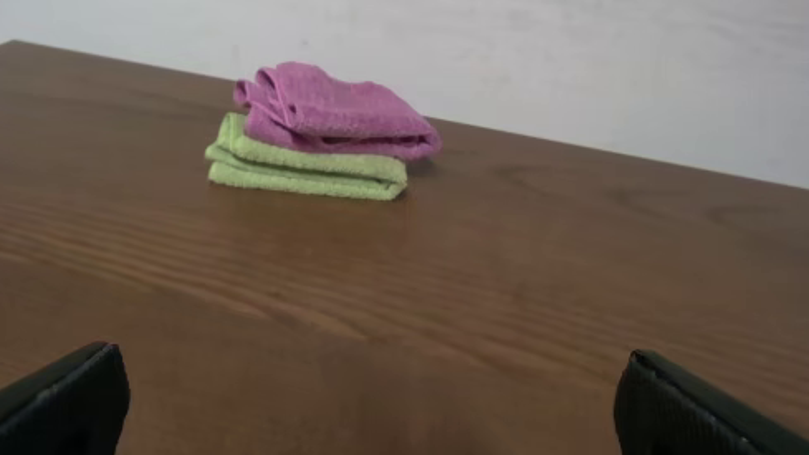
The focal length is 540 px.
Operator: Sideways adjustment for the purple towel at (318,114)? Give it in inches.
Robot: Best guess: 1.5 in to the left.
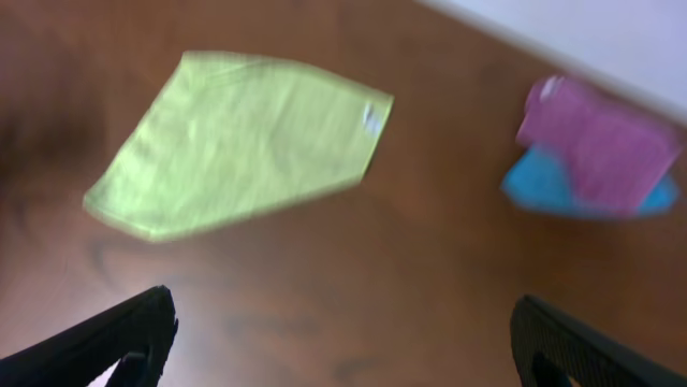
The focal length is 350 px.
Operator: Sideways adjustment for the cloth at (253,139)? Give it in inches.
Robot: Best guess: 4.8 in to the left.
